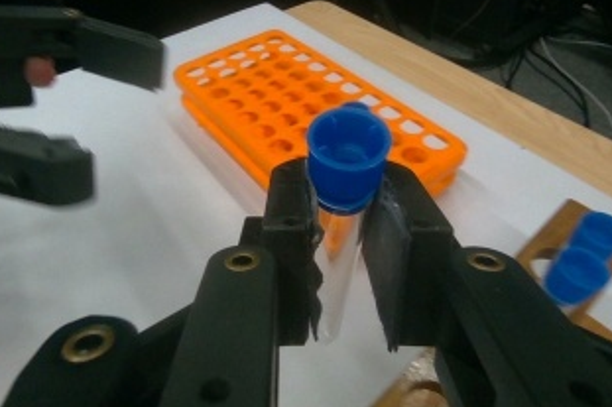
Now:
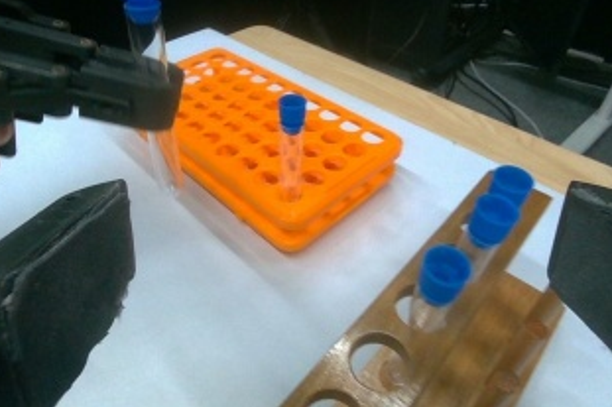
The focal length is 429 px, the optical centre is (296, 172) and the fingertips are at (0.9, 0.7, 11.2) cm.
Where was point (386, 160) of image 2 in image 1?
[449, 168]
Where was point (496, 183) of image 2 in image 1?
[583, 233]
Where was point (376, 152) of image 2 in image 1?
[439, 159]
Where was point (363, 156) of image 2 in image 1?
[424, 162]
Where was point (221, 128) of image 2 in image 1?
[277, 120]
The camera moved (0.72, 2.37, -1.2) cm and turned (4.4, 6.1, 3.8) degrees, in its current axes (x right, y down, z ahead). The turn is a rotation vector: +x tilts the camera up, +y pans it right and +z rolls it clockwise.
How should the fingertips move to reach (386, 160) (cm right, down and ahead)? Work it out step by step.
In image 1: (449, 168)
Lens distortion: small
Corrected for the turn = (449, 168) rotated by (-4.4, -6.1, -3.8) degrees = (400, 192)
Shift in y = 192 − 160 = 32 px
Pixels from centre = 192 − 172 = 20 px
Depth = (focal length × move down − pixels from centre × move ahead) ÷ shift = (429 × 2.37 − 20 × (-1.2)) ÷ 32 = (1016.73 − (-24)) ÷ 32 = 1040.73 ÷ 32 = 32.5 cm
Right of the camera = (x − centre x) × depth ÷ focal length = (386 − 296) × 32.5 ÷ 429 = 6.8 cm
Down from the camera = (y − centre y) × depth ÷ focal length = (160 − 172) × 32.5 ÷ 429 = -0.9 cm
From the fingertips = (right, down, depth) − fingertips = (6.8, -0.9, 32.5) − (0.9, 0.7, 11.2) = (5.9, -1.6, 21.3) cm
Between the fingers? no
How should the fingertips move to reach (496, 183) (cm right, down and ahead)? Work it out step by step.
In image 1: (583, 233)
Lens distortion: small
Corrected for the turn = (583, 233) rotated by (-4.4, -6.1, -3.8) degrees = (528, 245)
Shift in y = 245 − 183 = 62 px
Pixels from centre = 245 − 172 = 73 px
Depth = (focal length × move down − pixels from centre × move ahead) ÷ shift = (429 × 2.37 − 73 × (-1.2)) ÷ 62 = (1016.73 − (-87.6)) ÷ 62 = 1104.33 ÷ 62 = 17.8 cm
Right of the camera = (x − centre x) × depth ÷ focal length = (496 − 296) × 17.8 ÷ 429 = 8.3 cm
Down from the camera = (y − centre y) × depth ÷ focal length = (183 − 172) × 17.8 ÷ 429 = 0.5 cm
From the fingertips = (right, down, depth) − fingertips = (8.3, 0.5, 17.8) − (0.9, 0.7, 11.2) = (7.4, -0.2, 6.6) cm
Between the fingers? no
